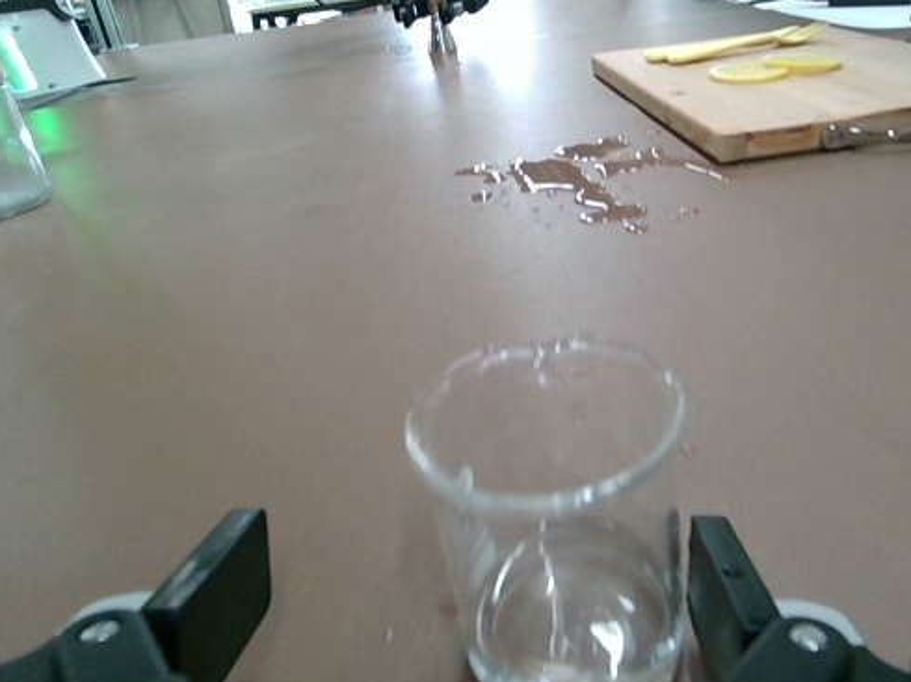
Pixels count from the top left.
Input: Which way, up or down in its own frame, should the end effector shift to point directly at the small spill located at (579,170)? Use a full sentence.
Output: For pointing at the small spill located at (579,170), the required vertical shift in the end effector's frame is up.
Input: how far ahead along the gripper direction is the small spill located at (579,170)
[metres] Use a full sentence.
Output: In the gripper's forward direction, the gap from the tips to the small spill located at (579,170) measures 0.285 metres.
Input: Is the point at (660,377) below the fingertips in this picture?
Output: No.
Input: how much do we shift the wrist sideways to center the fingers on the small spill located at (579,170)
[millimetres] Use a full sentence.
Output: Measured sideways from the fingers, the position of the small spill located at (579,170) is 42 millimetres to the right.
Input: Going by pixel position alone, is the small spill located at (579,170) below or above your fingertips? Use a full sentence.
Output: The small spill located at (579,170) appears above the fingertips in the picture.
